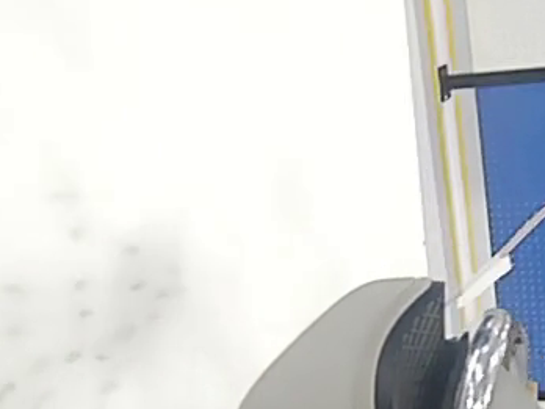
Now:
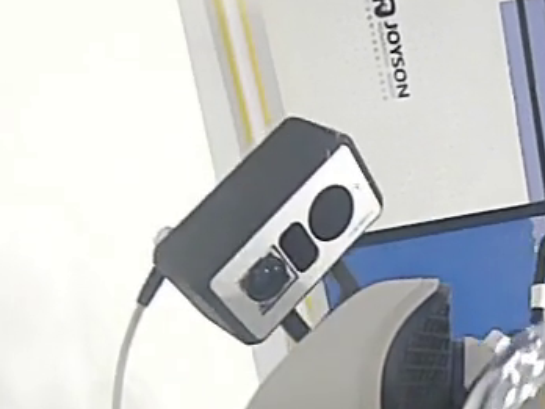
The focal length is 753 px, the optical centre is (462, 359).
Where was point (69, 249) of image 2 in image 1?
[263, 57]
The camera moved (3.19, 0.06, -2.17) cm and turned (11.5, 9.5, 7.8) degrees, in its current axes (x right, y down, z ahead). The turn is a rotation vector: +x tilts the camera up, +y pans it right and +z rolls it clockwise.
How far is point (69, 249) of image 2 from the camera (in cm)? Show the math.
Match in image 1: (263, 57)
Lens distortion: too large to triangulate
Estimated depth: about 39.4 cm
